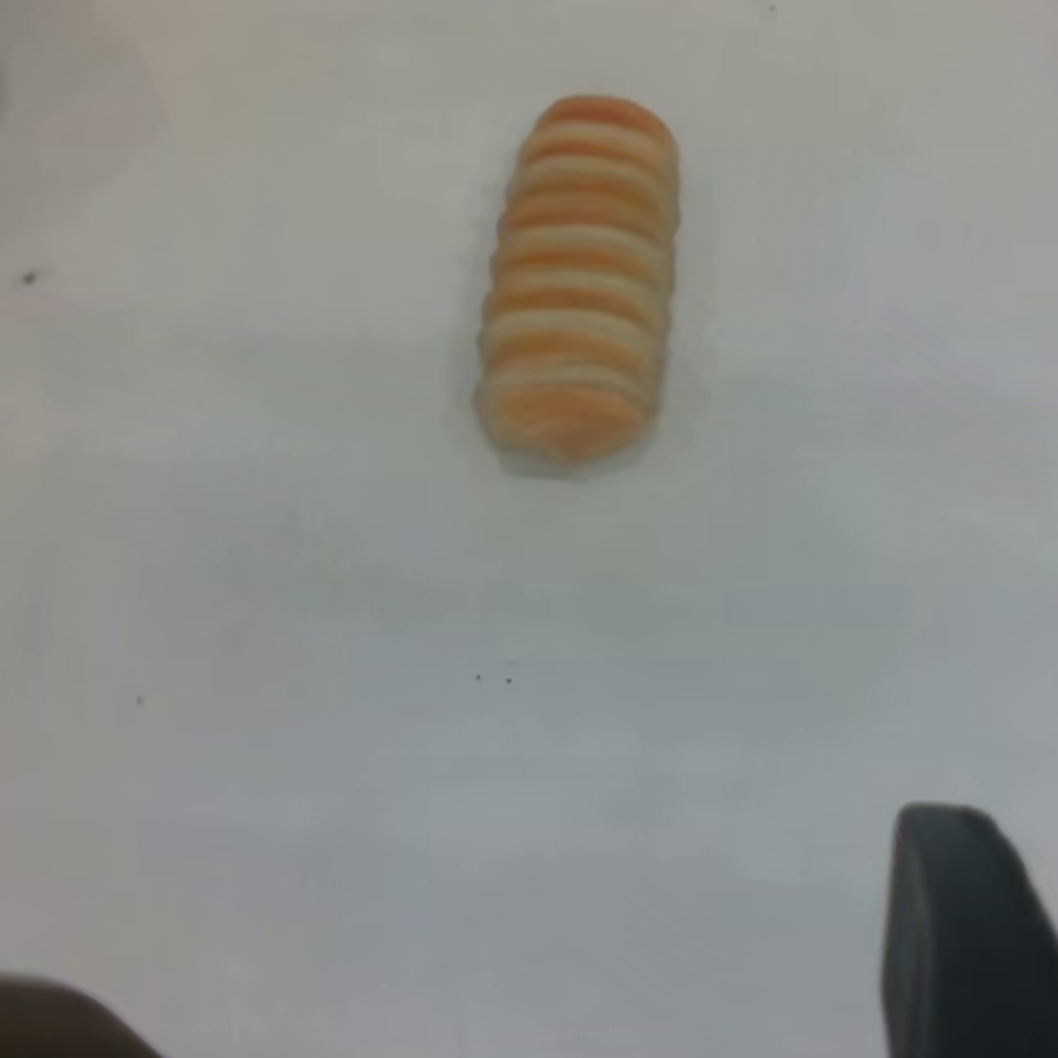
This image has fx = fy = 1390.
| the bread distance to camera | 45.4 cm |
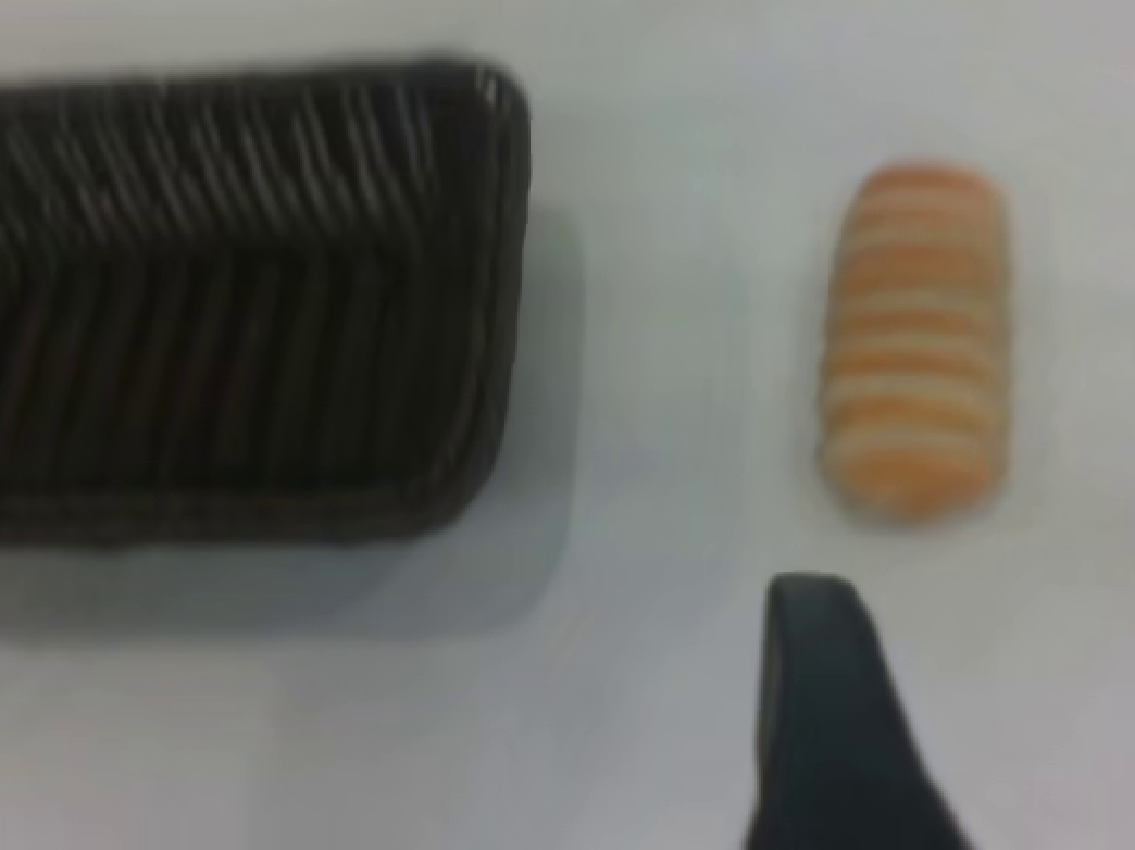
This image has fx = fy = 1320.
| the bread distance to camera | 44.5 cm |
